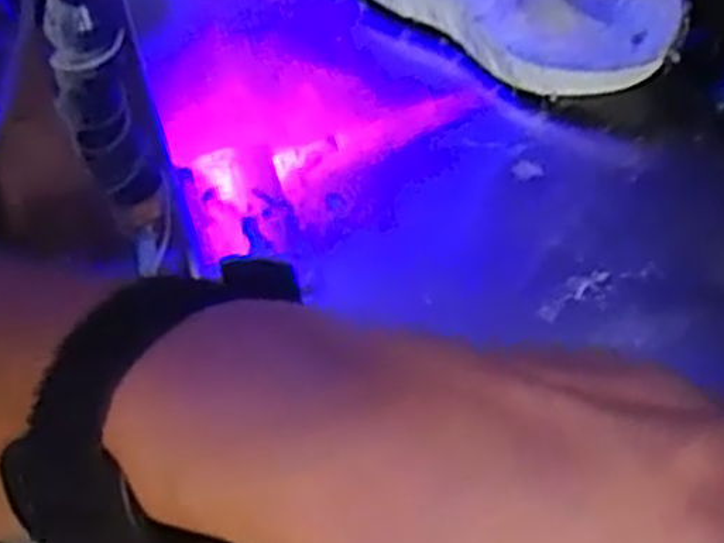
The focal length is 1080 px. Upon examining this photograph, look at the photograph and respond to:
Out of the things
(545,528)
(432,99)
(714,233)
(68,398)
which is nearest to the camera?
(545,528)

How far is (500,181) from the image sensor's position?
480 mm

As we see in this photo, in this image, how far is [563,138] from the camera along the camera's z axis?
1.612ft

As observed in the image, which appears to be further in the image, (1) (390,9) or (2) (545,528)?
(1) (390,9)

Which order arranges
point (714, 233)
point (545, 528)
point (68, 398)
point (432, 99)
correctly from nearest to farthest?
point (545, 528), point (68, 398), point (714, 233), point (432, 99)

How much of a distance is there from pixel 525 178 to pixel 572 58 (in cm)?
6.7

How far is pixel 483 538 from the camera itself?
18.2 cm

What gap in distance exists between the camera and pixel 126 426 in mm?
208

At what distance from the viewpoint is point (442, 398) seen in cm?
19.8

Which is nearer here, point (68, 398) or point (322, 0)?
point (68, 398)

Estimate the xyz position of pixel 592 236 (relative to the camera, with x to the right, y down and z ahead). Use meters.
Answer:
(0.099, -0.015, 0.460)

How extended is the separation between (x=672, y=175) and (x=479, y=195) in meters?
0.09

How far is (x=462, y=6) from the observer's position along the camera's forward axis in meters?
0.51

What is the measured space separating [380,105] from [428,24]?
0.156 ft

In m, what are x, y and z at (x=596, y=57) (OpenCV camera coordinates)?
(0.109, -0.100, 0.495)

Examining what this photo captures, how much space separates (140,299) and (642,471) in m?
0.10

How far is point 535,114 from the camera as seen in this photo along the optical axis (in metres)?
0.51

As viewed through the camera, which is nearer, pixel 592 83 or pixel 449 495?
pixel 449 495

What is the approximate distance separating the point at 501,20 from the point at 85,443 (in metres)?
0.36

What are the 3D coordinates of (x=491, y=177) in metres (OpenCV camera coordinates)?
(0.059, -0.043, 0.483)

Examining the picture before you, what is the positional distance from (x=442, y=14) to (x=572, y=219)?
0.13 m

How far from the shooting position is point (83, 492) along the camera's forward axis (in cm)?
22.1

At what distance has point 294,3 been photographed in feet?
1.84
